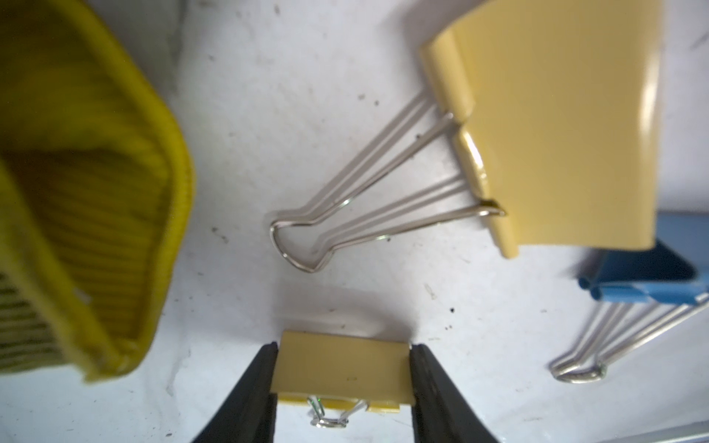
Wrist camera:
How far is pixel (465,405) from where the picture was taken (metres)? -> 0.066 m.
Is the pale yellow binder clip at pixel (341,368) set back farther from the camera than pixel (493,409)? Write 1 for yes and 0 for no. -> 0
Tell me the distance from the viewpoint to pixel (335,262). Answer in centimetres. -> 7.9 cm.
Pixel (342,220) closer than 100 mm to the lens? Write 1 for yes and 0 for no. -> 1
